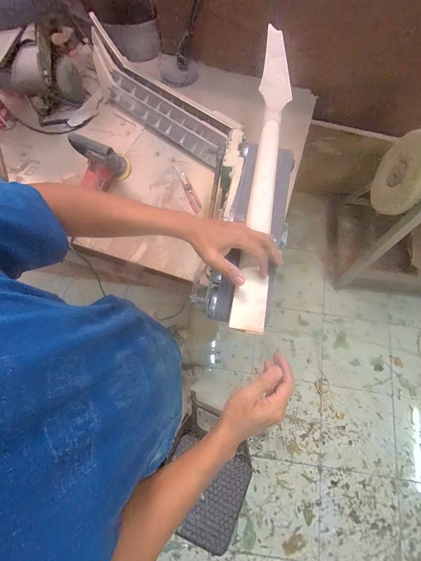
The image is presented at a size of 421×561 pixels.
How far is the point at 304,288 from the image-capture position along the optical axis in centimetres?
144.1

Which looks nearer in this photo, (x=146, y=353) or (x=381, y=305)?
(x=146, y=353)

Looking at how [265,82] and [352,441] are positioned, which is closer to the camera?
[265,82]

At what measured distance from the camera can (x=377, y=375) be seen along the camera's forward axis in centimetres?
129.8

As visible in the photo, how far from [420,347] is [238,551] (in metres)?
1.418

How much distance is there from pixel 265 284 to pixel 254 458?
1.210 m

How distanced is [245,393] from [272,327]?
1070 millimetres

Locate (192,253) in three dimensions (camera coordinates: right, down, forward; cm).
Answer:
(-5.7, -8.6, 73.7)

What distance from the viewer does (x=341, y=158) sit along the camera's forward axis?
1.121 metres

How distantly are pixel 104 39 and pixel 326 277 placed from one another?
154.7 centimetres

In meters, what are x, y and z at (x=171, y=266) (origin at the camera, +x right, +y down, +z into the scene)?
(-0.120, -0.042, 0.718)

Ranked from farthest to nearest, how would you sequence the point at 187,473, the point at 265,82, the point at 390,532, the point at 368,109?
the point at 390,532 → the point at 368,109 → the point at 265,82 → the point at 187,473

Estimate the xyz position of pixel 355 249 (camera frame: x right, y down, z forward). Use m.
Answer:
(0.913, -0.193, 1.457)

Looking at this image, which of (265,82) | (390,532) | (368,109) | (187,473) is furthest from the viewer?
(390,532)

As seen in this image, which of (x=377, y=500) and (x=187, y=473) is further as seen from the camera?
(x=377, y=500)

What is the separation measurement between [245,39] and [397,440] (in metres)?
1.942

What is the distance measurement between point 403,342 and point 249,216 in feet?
4.812

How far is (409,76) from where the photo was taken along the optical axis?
84.7cm

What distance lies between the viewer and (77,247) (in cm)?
72.4

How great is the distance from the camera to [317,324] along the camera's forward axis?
1.393m

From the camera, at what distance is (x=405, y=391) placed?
1.276m

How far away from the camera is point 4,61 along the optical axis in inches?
20.77

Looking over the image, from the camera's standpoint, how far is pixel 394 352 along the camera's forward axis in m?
1.344
